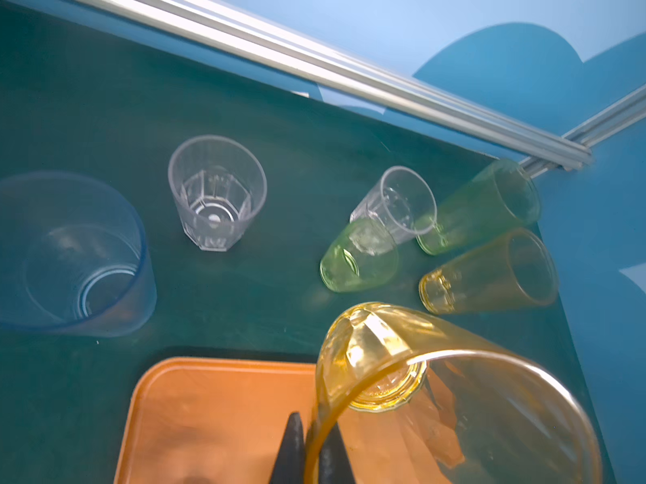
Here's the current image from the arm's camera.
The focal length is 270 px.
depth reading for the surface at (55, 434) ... 19 cm
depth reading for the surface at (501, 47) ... 44 cm
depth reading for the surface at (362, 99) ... 47 cm
